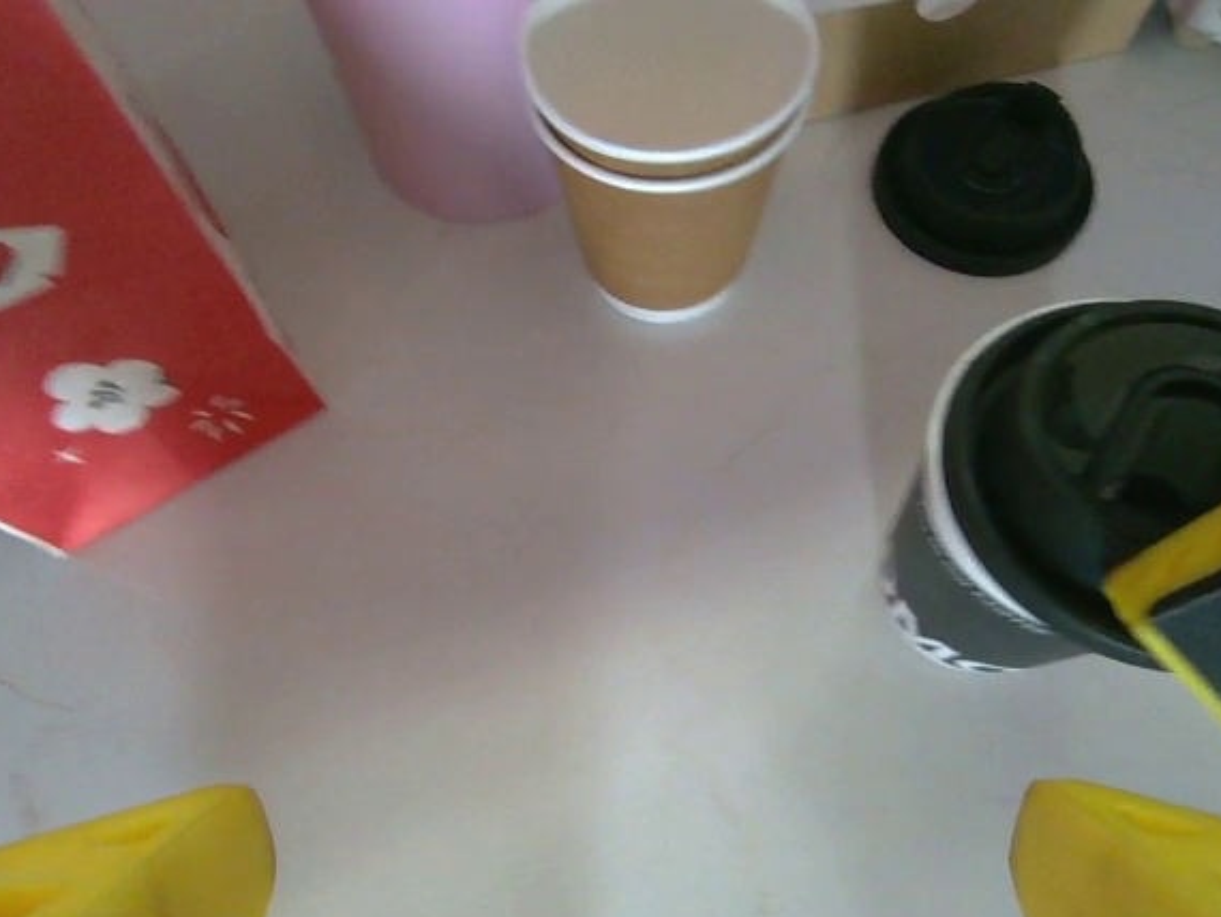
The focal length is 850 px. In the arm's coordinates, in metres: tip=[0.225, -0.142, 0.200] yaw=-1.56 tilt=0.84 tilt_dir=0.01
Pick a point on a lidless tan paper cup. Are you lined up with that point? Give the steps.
Lidless tan paper cup: pixel (665, 245)
Spot straight below the gripper: (642, 849)
Error right in the picture ≈ 0.011 m
Error up in the picture ≈ 0.183 m
Picture right, in the arm's axes = (cos(yaw), sin(yaw)) = (cos(-1.56), sin(-1.56)) = (0.011, -1.000)
Picture up, in the arm's axes = (-sin(yaw), cos(yaw)) = (1.000, 0.011)
Move = error right × picture right + error up × picture up = 0.011 × (0.011, -1.000) + 0.183 × (1.000, 0.011) = (0.183, -0.009) m
New position = tip + move = (0.225, -0.142) + (0.183, -0.009) = (0.408, -0.151) m
Length of the move = √(0.183² + (-0.009)²) = 0.183 m
Lined up (within 0.02 m)? 0.183 ≥ 0.02, so no
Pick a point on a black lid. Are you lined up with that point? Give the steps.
Black lid: pixel (984, 172)
Spot straight below the gripper: (642, 849)
Error right in the picture ≈ 0.139 m
Error up in the picture ≈ 0.246 m
Picture right, in the arm's axes = (cos(yaw), sin(yaw)) = (cos(-1.56), sin(-1.56)) = (0.011, -1.000)
Picture up, in the arm's axes = (-sin(yaw), cos(yaw)) = (1.000, 0.011)
Move = error right × picture right + error up × picture up = 0.139 × (0.011, -1.000) + 0.246 × (1.000, 0.011) = (0.248, -0.136) m
New position = tip + move = (0.225, -0.142) + (0.248, -0.136) = (0.473, -0.278) m
Length of the move = √(0.248² + (-0.136)²) = 0.283 m
Lined up (within 0.02 m)? 0.283 ≥ 0.02, so no
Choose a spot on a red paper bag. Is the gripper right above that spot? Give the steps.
Red paper bag: pixel (114, 363)
Spot straight below the gripper: (642, 849)
Error right in the picture ≈ -0.155 m
Error up in the picture ≈ 0.135 m
Picture right, in the arm's axes = (cos(yaw), sin(yaw)) = (cos(-1.56), sin(-1.56)) = (0.011, -1.000)
Picture up, in the arm's axes = (-sin(yaw), cos(yaw)) = (1.000, 0.011)
Move = error right × picture right + error up × picture up = -0.155 × (0.011, -1.000) + 0.135 × (1.000, 0.011) = (0.133, 0.156) m
New position = tip + move = (0.225, -0.142) + (0.133, 0.156) = (0.358, 0.014) m
Length of the move = √(0.133² + 0.156²) = 0.205 m
Lined up (within 0.02 m)? 0.205 ≥ 0.02, so no
